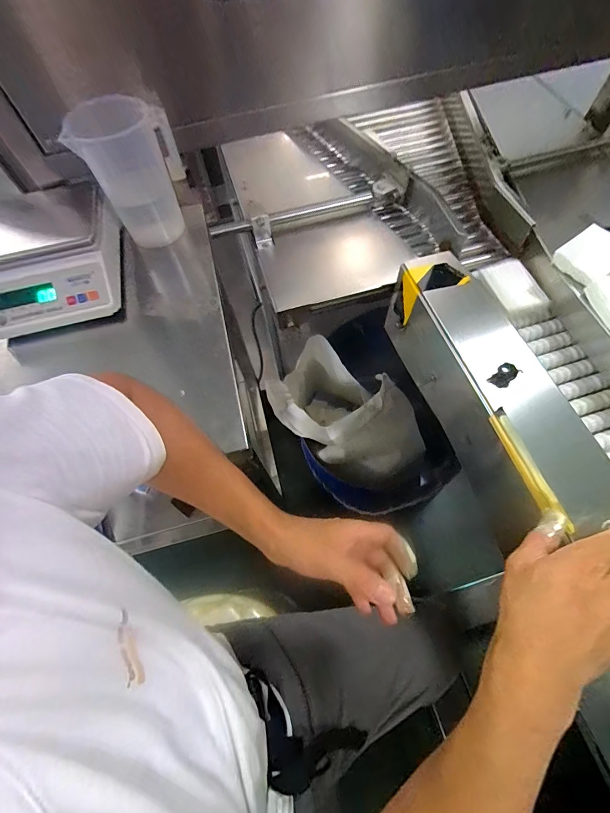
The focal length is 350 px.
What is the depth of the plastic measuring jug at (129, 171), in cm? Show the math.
Edge pixels: (80, 103), (179, 238)
Actual size ≈ 26.8 cm
Apparent size = √((179 - 80)² + (238 - 103)²) = 167 px
Depth = focal length · actual size / apparent size = 350 · 26.8 / 167 = 56.2 cm
